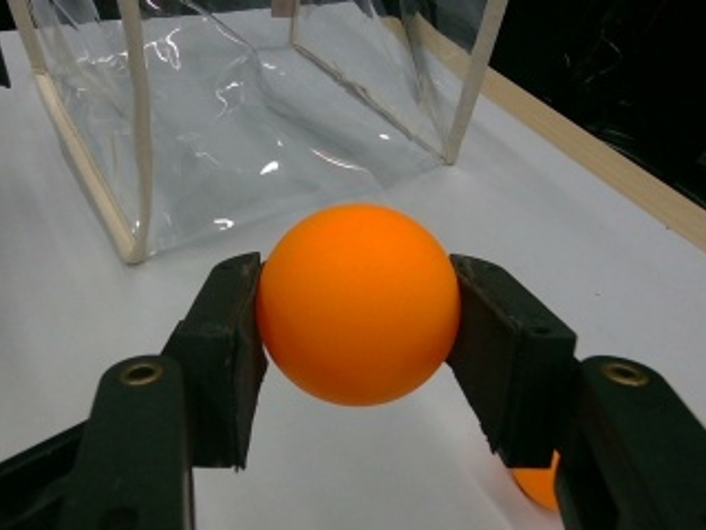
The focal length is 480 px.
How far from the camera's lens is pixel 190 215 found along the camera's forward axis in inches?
10.80

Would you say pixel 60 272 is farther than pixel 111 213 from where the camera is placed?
No

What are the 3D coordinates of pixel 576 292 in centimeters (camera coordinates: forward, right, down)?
(29.9, 13.4, 1.7)

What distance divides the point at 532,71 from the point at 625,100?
1.707 ft

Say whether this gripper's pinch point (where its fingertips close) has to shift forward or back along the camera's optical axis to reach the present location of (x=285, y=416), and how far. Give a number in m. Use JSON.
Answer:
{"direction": "forward", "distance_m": 0.094}

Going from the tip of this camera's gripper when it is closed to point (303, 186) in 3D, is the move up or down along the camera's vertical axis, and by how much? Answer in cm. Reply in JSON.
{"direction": "up", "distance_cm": 5.7}

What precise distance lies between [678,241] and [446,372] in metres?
0.227

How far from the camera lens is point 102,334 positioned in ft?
0.699

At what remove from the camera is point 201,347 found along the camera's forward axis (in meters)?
0.067

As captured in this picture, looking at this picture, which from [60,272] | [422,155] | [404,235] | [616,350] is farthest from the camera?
[422,155]

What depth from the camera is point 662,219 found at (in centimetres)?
40.7

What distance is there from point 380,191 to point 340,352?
0.257m

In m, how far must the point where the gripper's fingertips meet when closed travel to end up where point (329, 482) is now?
0.115

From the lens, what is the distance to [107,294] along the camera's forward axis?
0.227 m

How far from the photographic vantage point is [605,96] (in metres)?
1.786

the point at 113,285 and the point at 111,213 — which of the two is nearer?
the point at 113,285

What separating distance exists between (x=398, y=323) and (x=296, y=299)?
0.017 meters

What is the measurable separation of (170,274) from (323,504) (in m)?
0.134

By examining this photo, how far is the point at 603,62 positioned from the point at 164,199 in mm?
1847

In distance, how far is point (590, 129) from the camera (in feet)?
5.810

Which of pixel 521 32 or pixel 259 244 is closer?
pixel 259 244

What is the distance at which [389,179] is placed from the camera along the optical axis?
13.20 inches

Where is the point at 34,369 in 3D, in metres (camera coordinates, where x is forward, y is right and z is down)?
(0.195, -0.137, 0.045)

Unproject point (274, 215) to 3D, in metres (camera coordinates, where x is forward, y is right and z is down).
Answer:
(0.289, -0.048, -0.030)

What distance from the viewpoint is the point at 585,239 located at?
335mm

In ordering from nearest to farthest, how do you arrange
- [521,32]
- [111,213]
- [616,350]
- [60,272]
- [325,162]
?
[60,272], [111,213], [616,350], [325,162], [521,32]

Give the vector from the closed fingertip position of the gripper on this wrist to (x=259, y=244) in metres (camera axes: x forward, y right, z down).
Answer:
(0.159, -0.054, -0.018)
